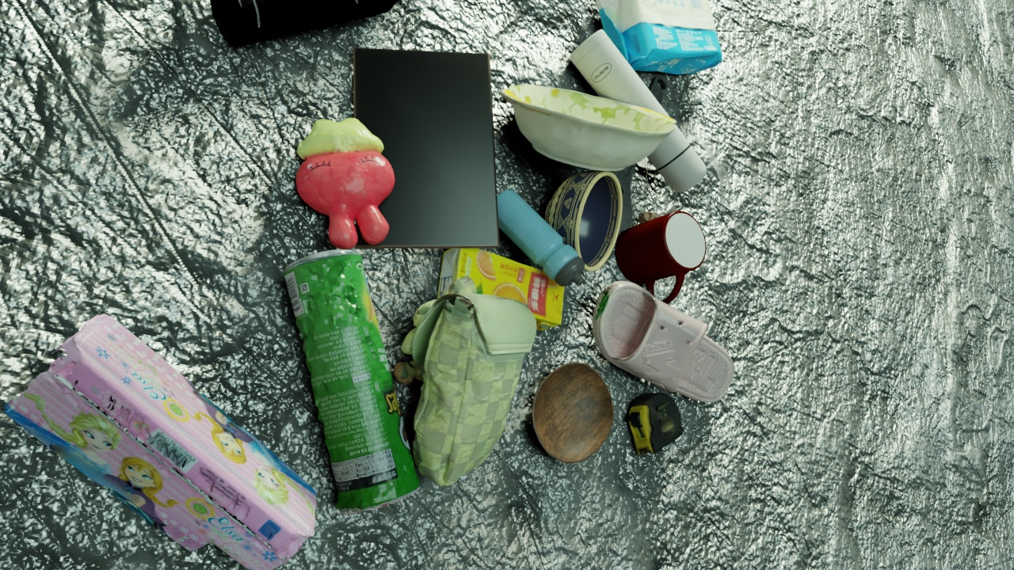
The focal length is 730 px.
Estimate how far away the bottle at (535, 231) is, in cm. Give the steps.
Edges: (497, 198), (581, 282)
True size parallel to the image plane ≈ 12.7 cm
Size in pixels = √((581 - 497)² + (282 - 198)²) = 119 px
Distance = focal length · true size / size in pixels = 730 · 12.7 / 119 = 77.9 cm
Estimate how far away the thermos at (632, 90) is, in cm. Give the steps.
Edges: (583, 41), (695, 184)
True size parallel to the image plane ≈ 22.9 cm
Size in pixels = √((695 - 583)² + (184 - 41)²) = 182 px
Distance = focal length · true size / size in pixels = 730 · 22.9 / 182 = 91.9 cm
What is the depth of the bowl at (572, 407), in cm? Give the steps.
Edges: (572, 362), (572, 462)
True size parallel to the image plane ≈ 11.0 cm
Size in pixels = 462 - 362 = 100 px
Distance = focal length · true size / size in pixels = 730 · 11.0 / 100 = 80.3 cm
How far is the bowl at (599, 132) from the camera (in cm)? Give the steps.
Edges: (501, 91), (672, 132)
True size parallel to the image plane ≈ 19.8 cm
Size in pixels = √((672 - 501)² + (132 - 91)²) = 176 px
Distance = focal length · true size / size in pixels = 730 · 19.8 / 176 = 82.1 cm
